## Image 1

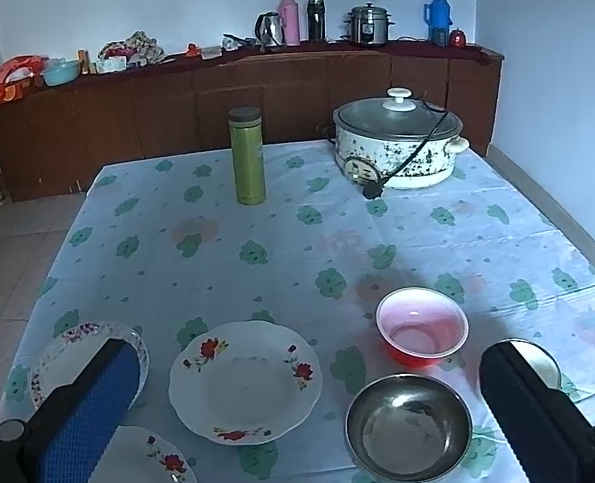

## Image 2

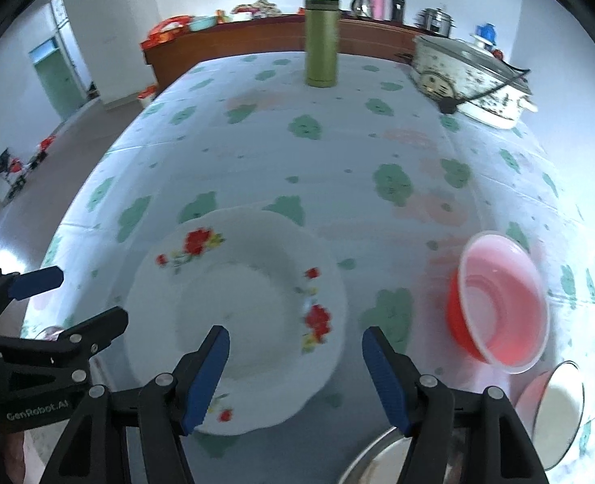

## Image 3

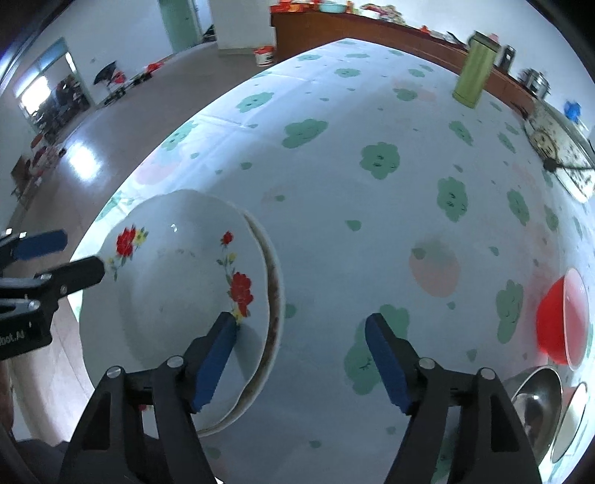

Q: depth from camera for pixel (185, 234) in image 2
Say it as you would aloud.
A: twenty centimetres
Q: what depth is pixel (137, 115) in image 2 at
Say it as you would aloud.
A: two hundred twenty centimetres
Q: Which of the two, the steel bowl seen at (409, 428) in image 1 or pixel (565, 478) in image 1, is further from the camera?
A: the steel bowl seen at (409, 428) in image 1
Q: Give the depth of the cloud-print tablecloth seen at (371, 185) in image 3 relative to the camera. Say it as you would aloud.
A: twenty-one centimetres
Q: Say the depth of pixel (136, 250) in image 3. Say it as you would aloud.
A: fifteen centimetres
